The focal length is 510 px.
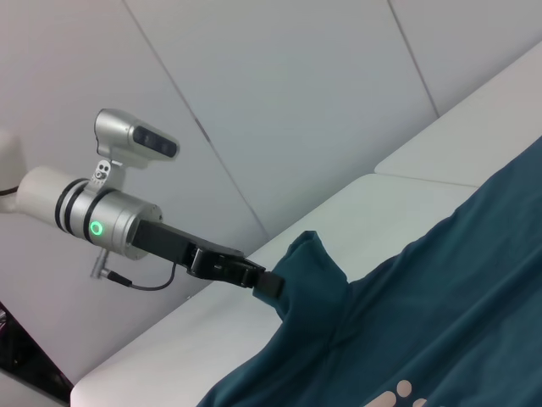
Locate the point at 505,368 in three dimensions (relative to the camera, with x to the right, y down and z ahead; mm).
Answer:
(177, 126, 400)

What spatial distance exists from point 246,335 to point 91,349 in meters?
0.306

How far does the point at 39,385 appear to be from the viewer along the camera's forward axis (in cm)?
165.4

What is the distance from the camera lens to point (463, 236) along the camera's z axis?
0.569 m

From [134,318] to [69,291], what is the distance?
11.1 centimetres

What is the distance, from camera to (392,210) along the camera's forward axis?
721mm

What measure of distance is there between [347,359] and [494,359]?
0.134 meters

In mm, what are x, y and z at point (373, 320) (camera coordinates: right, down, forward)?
(99, 115, 519)

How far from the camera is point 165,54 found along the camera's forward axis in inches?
31.31

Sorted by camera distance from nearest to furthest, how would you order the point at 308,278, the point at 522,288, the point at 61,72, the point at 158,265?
the point at 522,288 → the point at 308,278 → the point at 61,72 → the point at 158,265

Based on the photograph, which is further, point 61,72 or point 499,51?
point 499,51

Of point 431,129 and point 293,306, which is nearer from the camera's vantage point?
point 293,306

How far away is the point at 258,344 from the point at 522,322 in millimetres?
297

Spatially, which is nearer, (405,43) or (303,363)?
(303,363)

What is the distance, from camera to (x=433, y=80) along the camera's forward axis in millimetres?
934

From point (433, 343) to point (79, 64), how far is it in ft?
2.010

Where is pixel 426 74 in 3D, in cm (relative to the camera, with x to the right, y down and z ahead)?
(27.1, -23.6, 92.8)

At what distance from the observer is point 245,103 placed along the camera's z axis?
0.849 meters

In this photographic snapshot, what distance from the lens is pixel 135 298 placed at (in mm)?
832

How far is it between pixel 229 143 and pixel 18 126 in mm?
312

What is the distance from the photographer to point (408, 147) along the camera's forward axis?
889mm

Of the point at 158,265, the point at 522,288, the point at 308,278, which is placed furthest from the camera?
the point at 158,265

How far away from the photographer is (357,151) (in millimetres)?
924
